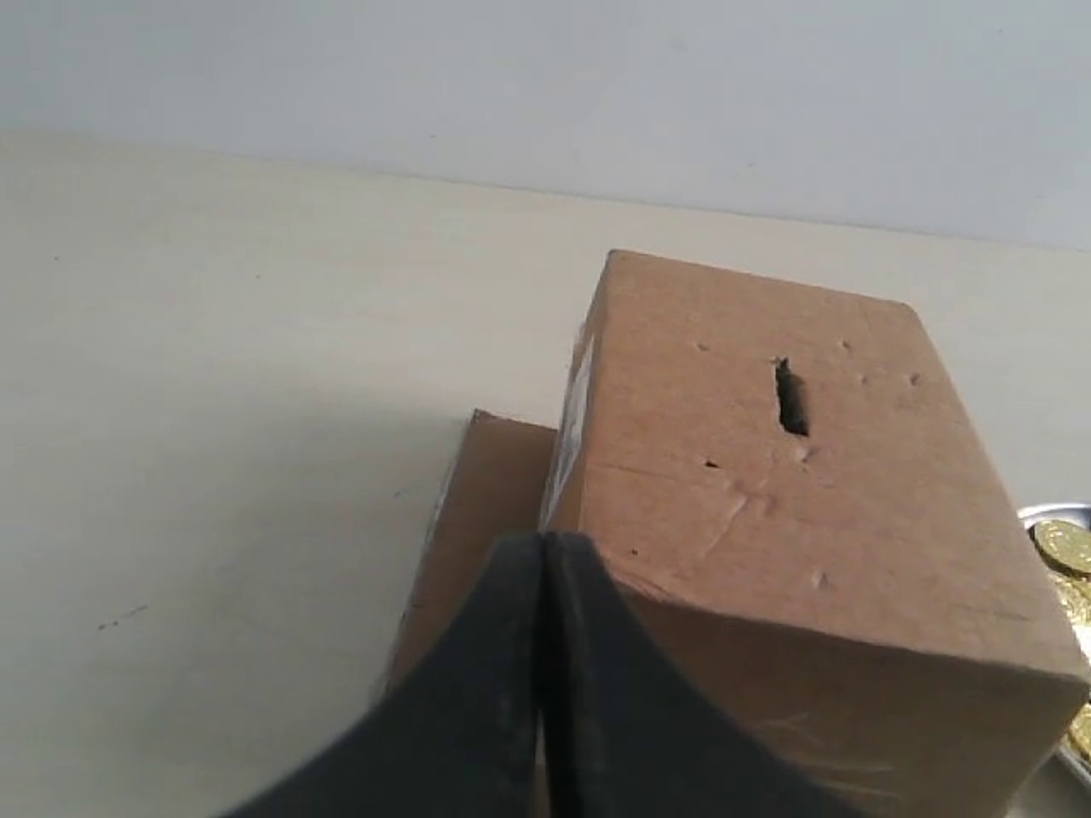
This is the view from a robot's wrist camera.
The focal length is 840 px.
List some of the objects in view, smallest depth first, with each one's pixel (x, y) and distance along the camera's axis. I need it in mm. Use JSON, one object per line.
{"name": "brown cardboard box", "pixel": [790, 488], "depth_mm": 251}
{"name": "gold coin", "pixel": [1079, 731], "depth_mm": 313}
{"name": "gold coin", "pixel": [1076, 604], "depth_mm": 365}
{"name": "brown cardboard box", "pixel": [496, 479], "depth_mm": 387}
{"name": "gold coin", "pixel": [1066, 544], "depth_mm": 391}
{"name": "metal tray", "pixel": [1078, 513], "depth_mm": 409}

